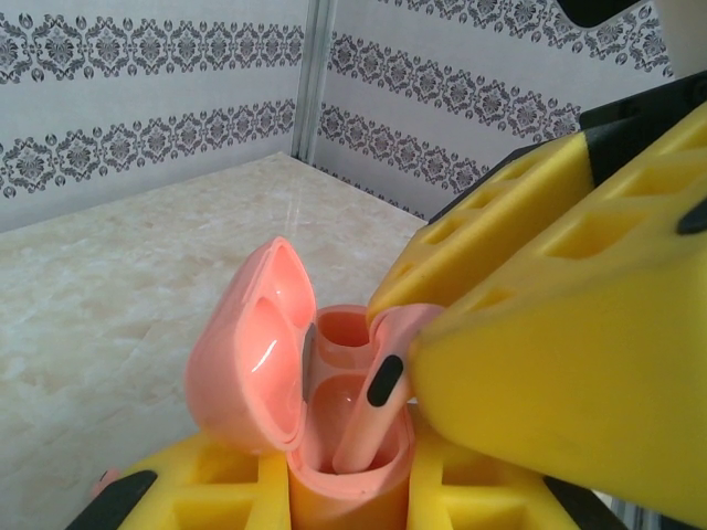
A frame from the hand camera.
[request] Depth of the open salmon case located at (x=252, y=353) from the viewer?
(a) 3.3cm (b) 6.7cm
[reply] (b) 6.7cm
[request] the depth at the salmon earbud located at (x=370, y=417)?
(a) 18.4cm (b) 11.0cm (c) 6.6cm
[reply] (c) 6.6cm
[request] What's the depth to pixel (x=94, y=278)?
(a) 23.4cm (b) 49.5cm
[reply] (b) 49.5cm
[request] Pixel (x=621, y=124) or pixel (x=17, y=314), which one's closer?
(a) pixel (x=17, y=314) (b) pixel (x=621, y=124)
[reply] (b) pixel (x=621, y=124)
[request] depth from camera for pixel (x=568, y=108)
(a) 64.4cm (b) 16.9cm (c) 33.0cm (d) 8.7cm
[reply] (a) 64.4cm
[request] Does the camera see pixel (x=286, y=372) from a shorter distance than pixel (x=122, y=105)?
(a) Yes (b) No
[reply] (a) Yes
